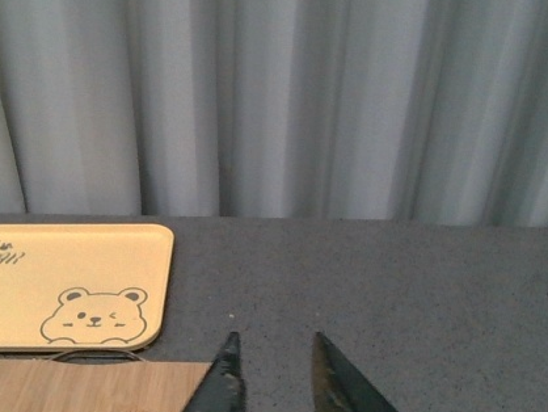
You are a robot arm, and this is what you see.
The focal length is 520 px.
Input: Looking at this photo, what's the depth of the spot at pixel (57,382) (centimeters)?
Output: About 42.7 cm.
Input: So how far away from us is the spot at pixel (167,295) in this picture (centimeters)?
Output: I'd say 56.8 cm.
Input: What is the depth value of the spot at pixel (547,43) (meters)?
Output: It's about 0.677 m away.
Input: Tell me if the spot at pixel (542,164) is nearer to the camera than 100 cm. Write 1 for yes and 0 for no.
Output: 1
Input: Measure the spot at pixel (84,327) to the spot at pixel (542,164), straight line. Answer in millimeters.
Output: My estimate is 615 mm.
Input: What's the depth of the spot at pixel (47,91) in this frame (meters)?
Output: Estimated at 0.636 m.
